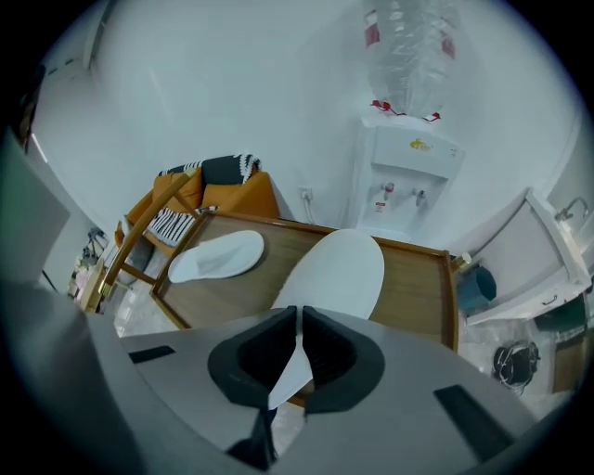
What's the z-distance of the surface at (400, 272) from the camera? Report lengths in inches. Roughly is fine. 9 in.
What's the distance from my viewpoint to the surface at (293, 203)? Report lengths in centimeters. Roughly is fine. 99 cm.
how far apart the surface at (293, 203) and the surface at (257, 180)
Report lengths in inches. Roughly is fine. Best guess: 12 in.
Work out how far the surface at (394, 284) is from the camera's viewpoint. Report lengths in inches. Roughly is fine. 8 in.
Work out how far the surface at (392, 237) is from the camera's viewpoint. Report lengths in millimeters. 518 mm or so.
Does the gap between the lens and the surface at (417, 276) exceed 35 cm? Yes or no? no
